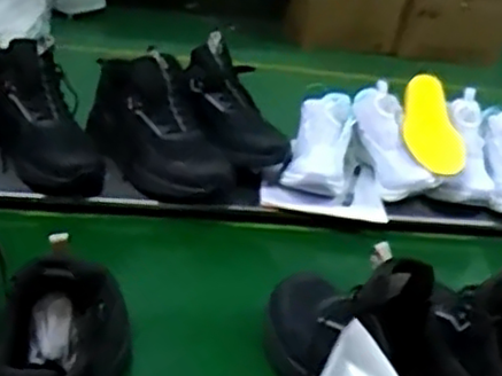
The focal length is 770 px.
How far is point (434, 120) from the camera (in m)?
1.20
